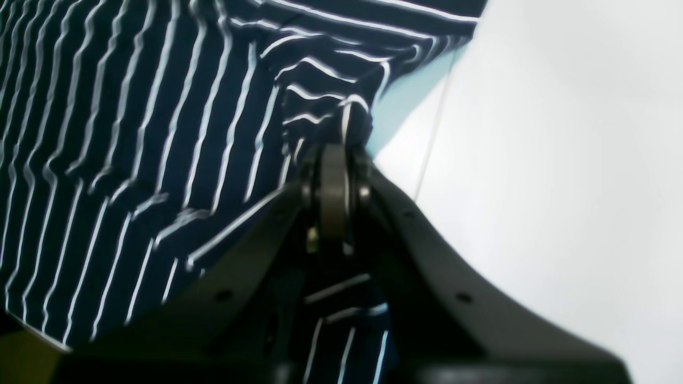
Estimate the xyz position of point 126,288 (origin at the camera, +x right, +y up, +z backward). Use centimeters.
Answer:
(-18.8, -8.4, -25.3)

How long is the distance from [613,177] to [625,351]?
5.20 inches

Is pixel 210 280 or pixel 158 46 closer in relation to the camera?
pixel 210 280

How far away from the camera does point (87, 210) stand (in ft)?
0.849

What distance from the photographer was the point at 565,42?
9.10 inches

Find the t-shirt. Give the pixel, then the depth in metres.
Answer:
(133, 133), 0.260 metres

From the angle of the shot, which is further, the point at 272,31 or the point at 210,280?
the point at 272,31

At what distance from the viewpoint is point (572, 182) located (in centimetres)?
22.4

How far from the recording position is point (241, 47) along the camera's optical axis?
0.256 m

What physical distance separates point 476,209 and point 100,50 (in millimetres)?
362

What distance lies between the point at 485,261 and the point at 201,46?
30.2 centimetres

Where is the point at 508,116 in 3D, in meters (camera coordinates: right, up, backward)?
(0.131, 0.060, -0.231)

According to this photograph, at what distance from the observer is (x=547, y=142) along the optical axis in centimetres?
22.7

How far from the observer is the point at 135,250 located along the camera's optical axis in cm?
25.4

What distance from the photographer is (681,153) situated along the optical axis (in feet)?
0.717

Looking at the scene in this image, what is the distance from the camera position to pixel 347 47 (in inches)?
8.74

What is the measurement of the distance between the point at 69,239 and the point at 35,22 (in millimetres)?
215
